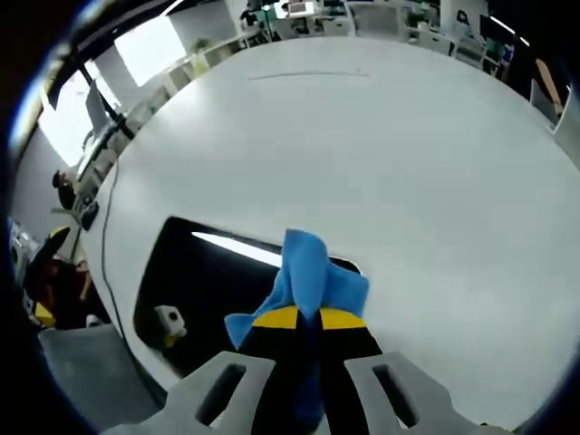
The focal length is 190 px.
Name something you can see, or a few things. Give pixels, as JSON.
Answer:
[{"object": "dark mirror", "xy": [204, 290]}]

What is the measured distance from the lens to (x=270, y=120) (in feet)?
0.81

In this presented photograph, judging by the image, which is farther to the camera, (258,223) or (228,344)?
(258,223)

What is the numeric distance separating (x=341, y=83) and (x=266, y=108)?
0.14 meters

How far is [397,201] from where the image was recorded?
156 millimetres

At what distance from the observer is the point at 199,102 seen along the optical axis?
37.5 cm

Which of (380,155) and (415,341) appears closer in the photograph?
(415,341)

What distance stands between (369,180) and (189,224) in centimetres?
19.1

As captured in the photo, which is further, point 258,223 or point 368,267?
point 258,223

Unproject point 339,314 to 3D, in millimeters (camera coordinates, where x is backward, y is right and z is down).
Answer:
(-93, 21, 50)

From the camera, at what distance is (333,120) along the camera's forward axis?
0.732ft

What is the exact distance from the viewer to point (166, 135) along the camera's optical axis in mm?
332

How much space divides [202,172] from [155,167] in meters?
0.15

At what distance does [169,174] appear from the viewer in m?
0.25

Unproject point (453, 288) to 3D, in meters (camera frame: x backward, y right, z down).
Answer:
(-0.112, 0.125, 0.055)

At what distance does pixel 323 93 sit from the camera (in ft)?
0.87

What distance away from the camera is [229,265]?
0.505 feet

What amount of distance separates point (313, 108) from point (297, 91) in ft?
0.26
